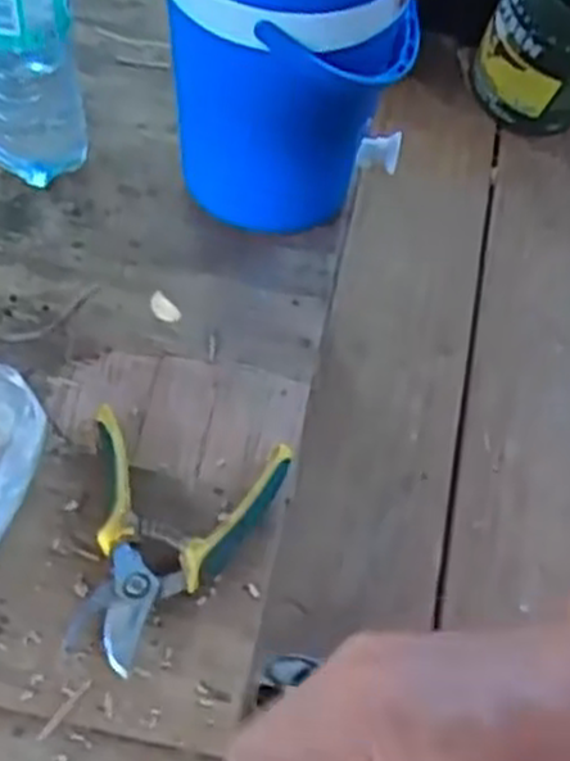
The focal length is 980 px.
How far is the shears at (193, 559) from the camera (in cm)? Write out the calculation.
Opposite edges: (115, 415), (65, 647)
Physical size across the line of sight ≈ 15.5 cm
Size in the image = √((115 - 65)² + (647 - 415)²) = 237 px
Depth = focal length × physical size / size in the image = 980 × 15.5 / 237 = 64.1 cm
